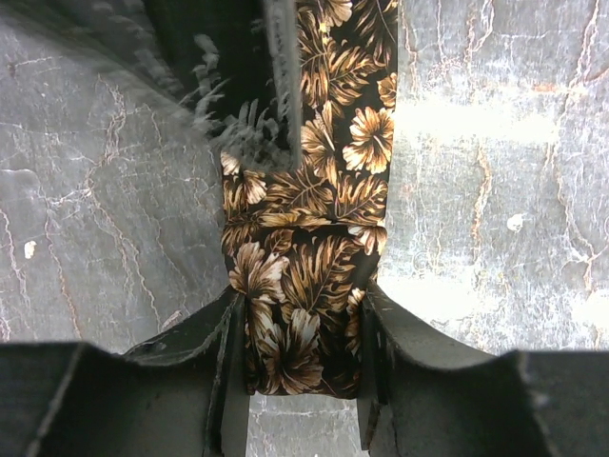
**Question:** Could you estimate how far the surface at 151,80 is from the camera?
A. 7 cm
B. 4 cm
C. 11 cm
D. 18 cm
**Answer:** A.

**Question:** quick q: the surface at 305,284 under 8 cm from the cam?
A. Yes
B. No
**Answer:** B.

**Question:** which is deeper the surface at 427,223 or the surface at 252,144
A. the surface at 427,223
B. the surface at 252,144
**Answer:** A.

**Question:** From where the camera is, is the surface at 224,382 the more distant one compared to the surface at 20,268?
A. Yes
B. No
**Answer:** B.

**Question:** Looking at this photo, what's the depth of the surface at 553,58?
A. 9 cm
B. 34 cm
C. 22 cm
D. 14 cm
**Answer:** D.

